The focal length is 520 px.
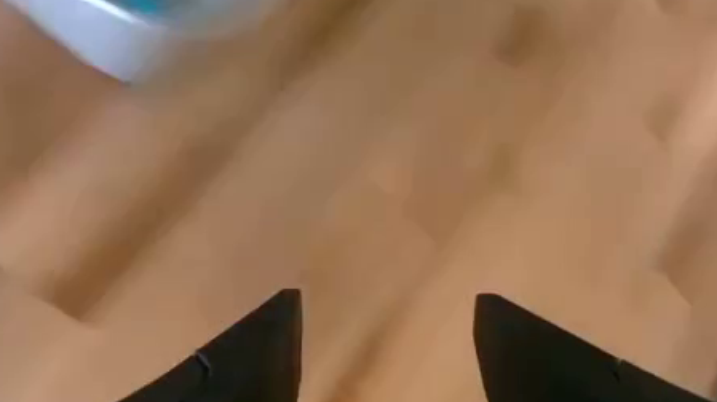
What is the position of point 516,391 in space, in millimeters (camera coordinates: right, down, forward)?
(25, 31, 82)

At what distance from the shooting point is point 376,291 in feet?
0.717

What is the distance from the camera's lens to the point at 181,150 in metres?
0.185

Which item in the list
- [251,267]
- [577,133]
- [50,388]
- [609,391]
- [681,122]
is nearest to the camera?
[609,391]

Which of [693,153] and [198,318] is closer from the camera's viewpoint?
[198,318]

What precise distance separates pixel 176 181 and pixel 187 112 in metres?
0.025

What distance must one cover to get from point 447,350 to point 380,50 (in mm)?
136

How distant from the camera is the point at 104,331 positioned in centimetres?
17.0

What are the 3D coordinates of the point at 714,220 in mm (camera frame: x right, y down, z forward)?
(223, 13, 330)

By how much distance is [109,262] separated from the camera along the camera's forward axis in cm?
17.2

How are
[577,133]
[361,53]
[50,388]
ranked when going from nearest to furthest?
1. [50,388]
2. [361,53]
3. [577,133]

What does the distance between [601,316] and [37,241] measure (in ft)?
0.880

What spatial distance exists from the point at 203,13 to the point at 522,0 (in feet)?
0.537

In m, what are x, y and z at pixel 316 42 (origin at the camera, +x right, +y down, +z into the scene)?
(-0.017, -0.064, 0.212)

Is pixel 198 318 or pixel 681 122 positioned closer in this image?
pixel 198 318

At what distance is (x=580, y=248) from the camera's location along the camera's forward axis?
27.5 cm

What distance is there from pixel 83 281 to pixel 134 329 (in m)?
0.024

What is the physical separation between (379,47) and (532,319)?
0.534 feet

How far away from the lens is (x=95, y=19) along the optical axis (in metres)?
0.167

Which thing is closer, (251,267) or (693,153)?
(251,267)

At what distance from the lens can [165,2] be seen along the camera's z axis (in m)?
0.169

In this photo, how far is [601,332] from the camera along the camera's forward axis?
280mm

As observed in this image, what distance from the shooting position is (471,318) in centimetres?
24.1
